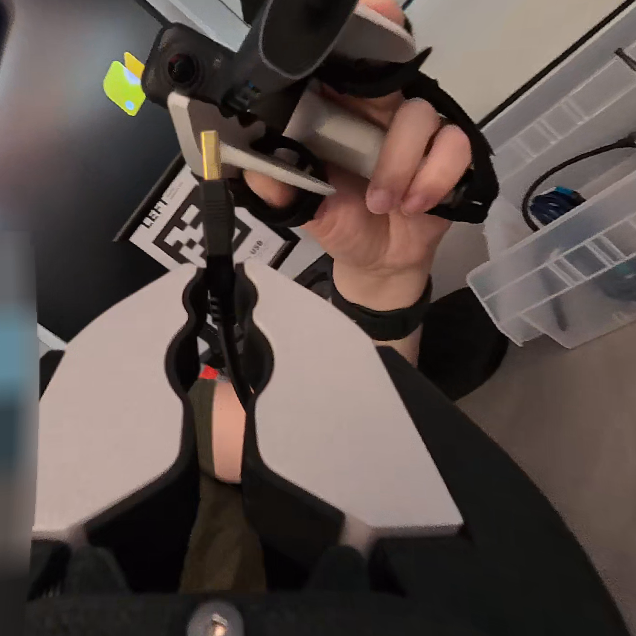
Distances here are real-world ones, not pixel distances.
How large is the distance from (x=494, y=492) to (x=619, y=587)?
10.06 inches

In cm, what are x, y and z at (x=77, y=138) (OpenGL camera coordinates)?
(-84.9, 63.6, -154.8)

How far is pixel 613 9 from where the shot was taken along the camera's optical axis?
2.390m

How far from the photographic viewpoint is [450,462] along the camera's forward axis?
79 mm

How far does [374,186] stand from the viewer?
216 mm

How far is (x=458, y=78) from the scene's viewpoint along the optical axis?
8.658ft

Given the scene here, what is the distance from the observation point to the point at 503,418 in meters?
0.397

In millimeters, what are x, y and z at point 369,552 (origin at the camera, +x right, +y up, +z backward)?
(6, -30, -67)

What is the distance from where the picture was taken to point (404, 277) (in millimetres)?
295

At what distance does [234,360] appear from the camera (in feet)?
0.461

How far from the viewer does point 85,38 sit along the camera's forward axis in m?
1.325

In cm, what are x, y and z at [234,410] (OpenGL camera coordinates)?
(-8.7, -8.9, -47.7)

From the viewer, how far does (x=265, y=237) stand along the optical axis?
1018mm
